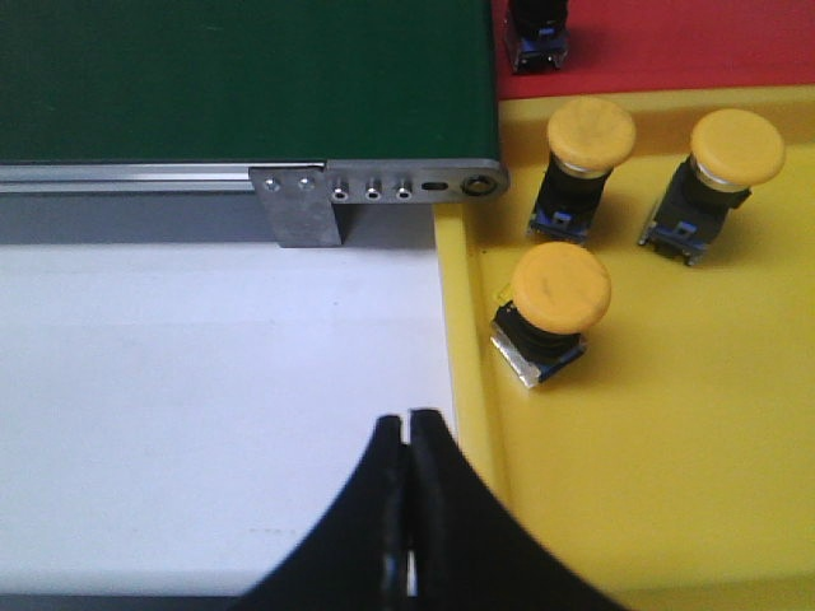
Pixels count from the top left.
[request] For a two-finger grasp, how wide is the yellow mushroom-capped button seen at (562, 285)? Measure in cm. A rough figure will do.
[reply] 4 cm
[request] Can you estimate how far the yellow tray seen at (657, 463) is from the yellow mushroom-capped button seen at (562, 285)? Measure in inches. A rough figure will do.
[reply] 4 in
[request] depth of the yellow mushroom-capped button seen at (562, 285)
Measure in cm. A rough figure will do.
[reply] 24 cm
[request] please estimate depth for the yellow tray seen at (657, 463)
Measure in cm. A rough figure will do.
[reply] 28 cm
